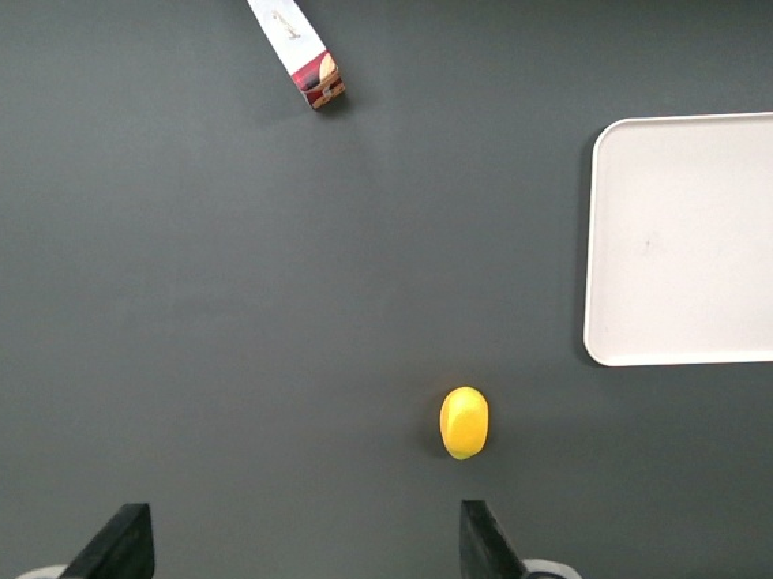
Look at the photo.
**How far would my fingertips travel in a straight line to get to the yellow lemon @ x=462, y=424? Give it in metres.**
0.433

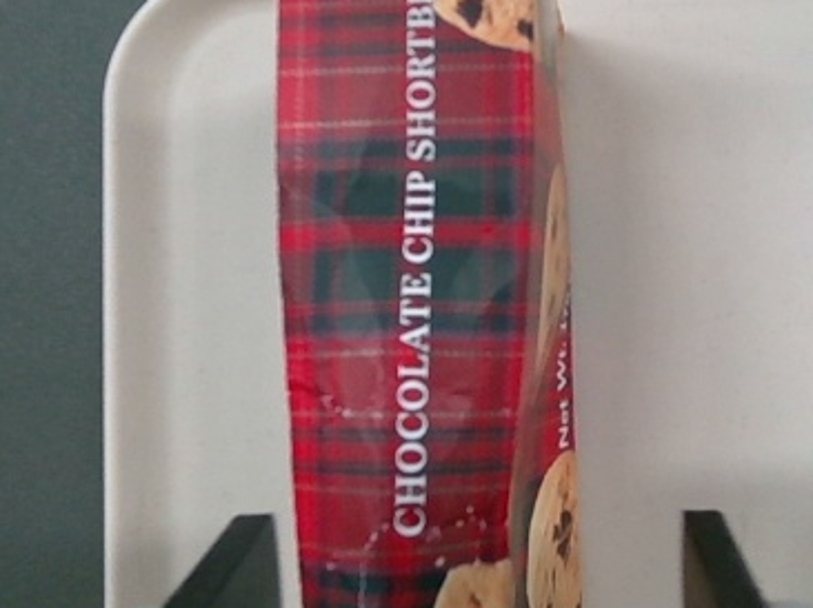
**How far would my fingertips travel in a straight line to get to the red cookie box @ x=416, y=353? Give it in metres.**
0.053

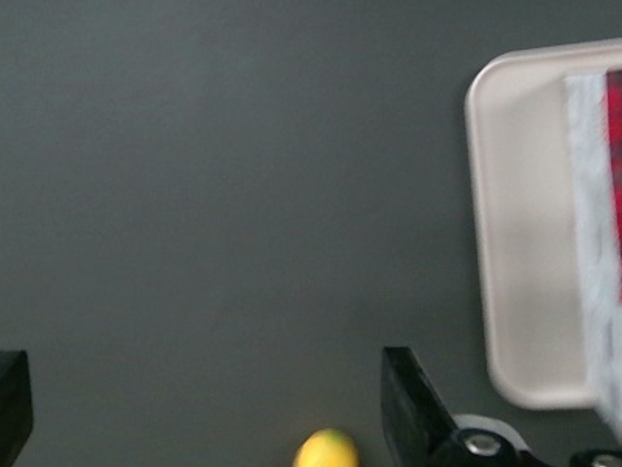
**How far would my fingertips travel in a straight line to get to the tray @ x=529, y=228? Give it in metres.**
0.364

